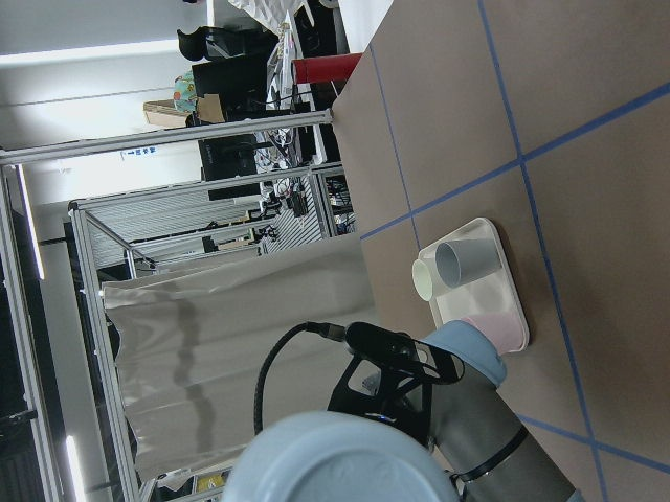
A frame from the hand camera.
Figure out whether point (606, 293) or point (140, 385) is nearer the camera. point (606, 293)
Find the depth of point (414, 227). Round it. 1.06 m
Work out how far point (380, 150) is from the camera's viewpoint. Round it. 1.16 m
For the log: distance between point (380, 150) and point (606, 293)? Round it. 0.69 m
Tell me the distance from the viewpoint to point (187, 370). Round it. 1.84 m
